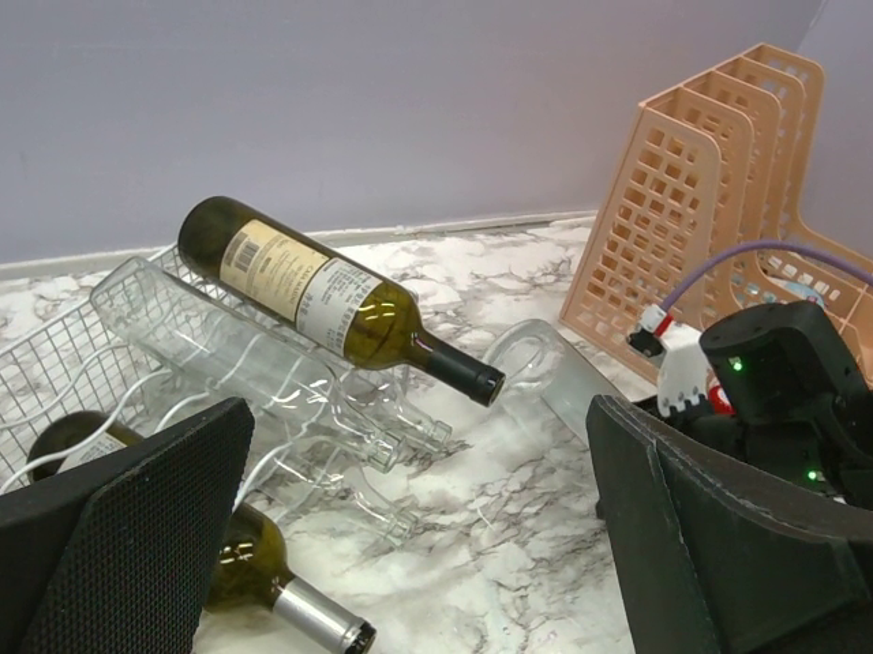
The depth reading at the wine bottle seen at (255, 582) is 407 mm.
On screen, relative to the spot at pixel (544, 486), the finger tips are higher.
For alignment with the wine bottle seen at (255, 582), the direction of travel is left.
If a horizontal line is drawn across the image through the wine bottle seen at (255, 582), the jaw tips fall above it.
